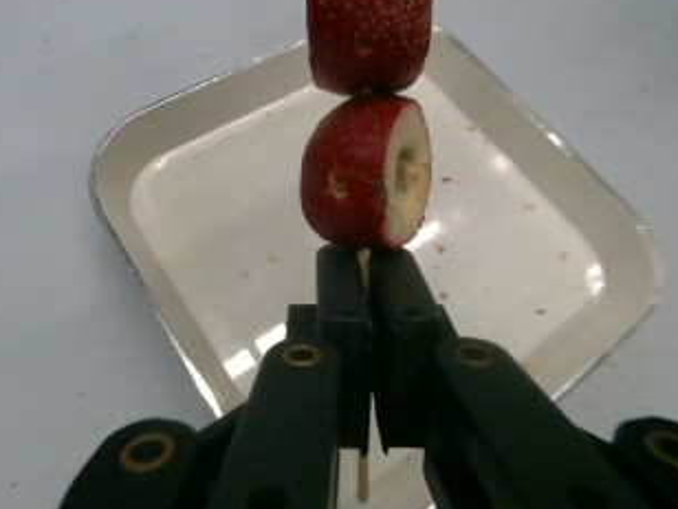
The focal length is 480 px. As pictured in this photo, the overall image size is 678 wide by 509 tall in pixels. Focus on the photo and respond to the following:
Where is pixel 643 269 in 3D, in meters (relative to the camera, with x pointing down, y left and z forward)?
(0.005, -0.102, 0.165)

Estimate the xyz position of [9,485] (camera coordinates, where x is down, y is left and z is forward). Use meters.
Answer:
(0.063, 0.089, 0.123)

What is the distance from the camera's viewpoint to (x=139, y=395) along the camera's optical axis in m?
0.14

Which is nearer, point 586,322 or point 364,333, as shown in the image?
point 364,333

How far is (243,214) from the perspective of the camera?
0.17 meters

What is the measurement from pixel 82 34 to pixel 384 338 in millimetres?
190

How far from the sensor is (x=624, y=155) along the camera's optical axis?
0.21 m

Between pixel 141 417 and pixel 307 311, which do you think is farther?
pixel 141 417

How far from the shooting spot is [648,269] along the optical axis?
16.4 centimetres

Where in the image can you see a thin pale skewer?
(362, 472)

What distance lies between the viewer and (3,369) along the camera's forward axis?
13.5 centimetres

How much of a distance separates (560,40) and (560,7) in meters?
0.03

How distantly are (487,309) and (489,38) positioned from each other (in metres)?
0.14

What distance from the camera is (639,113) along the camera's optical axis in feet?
0.72

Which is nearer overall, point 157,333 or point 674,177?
point 157,333

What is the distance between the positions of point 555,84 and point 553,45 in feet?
0.08

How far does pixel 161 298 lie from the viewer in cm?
14.0

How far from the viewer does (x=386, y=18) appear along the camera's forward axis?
84 millimetres
